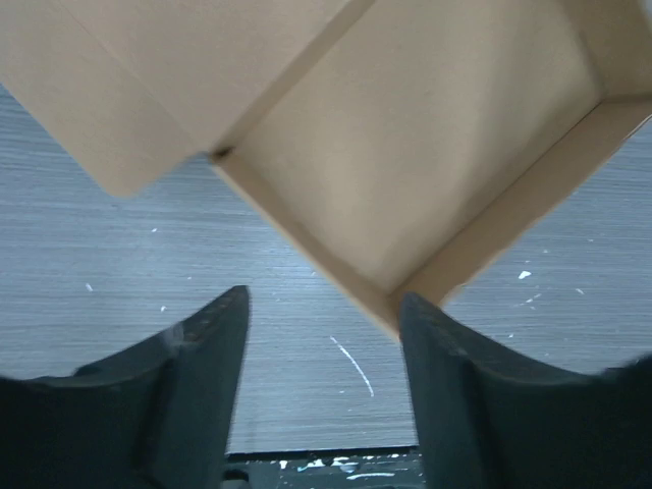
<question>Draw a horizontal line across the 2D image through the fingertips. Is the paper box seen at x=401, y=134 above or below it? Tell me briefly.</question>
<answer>The paper box seen at x=401, y=134 appears above the fingertips in the 2D image.</answer>
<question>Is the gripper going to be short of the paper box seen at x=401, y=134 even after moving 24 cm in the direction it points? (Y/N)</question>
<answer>N</answer>
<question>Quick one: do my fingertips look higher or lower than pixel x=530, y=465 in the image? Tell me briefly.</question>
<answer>In the image, the fingertips appear higher than pixel x=530, y=465.</answer>
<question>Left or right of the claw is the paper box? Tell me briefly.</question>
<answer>The paper box? right.</answer>
